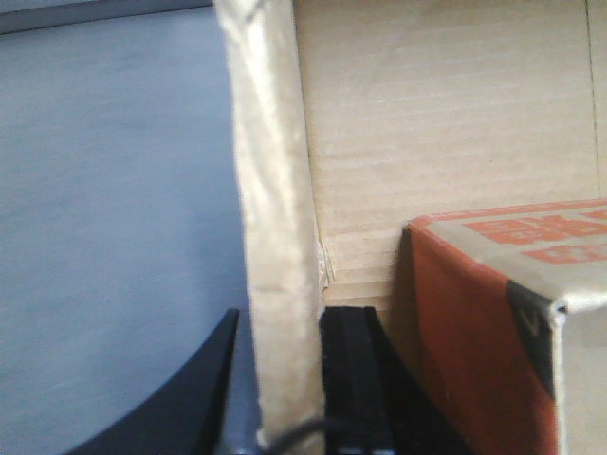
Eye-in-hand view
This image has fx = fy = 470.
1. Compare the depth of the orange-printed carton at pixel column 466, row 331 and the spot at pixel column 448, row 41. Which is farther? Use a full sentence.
Between the orange-printed carton at pixel column 466, row 331 and the spot at pixel column 448, row 41, the more distant from the lens is the spot at pixel column 448, row 41.
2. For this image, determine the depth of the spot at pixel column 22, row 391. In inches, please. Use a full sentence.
The spot at pixel column 22, row 391 has a depth from the camera of 16.1 in.
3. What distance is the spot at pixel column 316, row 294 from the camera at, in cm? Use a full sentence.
In this image, the depth of the spot at pixel column 316, row 294 is roughly 9.6 cm.
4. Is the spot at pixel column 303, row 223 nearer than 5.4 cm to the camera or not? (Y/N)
N
